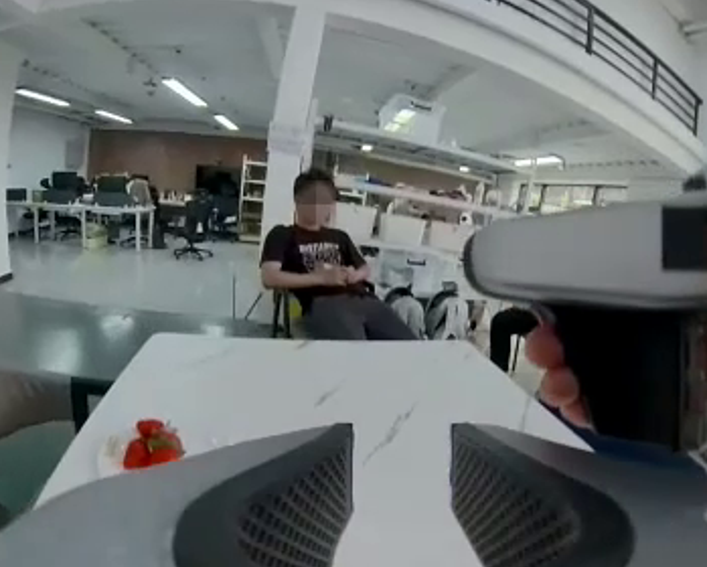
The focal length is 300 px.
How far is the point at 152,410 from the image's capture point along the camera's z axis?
384mm

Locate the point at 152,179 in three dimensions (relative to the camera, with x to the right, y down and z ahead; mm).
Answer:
(-4114, -2060, 5665)

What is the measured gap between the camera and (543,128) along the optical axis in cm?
356.6

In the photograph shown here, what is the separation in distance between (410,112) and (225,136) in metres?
4.839

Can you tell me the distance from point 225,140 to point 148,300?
13.054 feet

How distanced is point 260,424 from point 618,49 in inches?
185.28

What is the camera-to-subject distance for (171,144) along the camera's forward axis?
18.100ft

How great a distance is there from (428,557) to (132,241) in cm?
680.8

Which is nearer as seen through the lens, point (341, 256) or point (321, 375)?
point (321, 375)

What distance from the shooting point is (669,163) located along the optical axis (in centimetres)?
252.8

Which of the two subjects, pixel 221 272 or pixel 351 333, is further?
pixel 221 272

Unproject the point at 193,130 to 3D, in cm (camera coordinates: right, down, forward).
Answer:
(-323.3, -296.1, 549.9)

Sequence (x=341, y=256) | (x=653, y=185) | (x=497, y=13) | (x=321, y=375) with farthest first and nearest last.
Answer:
(x=653, y=185) > (x=497, y=13) > (x=341, y=256) > (x=321, y=375)

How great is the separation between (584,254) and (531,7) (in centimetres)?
370.6

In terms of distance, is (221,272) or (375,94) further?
(221,272)

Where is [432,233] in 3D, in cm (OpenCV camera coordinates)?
(65.9, -42.3, 249.4)

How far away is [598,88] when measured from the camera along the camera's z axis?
6.851 ft

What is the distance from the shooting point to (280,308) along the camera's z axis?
4.705 feet

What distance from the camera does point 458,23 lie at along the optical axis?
1.838 metres

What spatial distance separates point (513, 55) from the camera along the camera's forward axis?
6.384 feet

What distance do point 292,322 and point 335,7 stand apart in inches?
84.65

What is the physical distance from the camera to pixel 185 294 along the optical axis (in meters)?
3.422

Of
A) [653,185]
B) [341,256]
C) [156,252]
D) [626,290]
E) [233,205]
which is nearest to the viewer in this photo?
[626,290]
